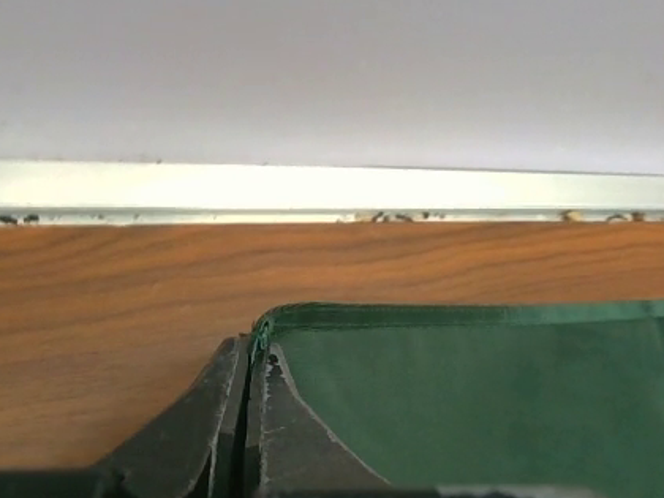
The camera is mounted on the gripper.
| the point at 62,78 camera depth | 0.20 meters |
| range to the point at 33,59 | 0.19 meters |
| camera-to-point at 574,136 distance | 0.31 meters |
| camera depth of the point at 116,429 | 0.19 meters |
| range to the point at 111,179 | 0.24 meters |
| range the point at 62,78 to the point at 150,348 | 0.10 meters |
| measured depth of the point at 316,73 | 0.23 meters |
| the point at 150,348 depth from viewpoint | 0.20 meters |
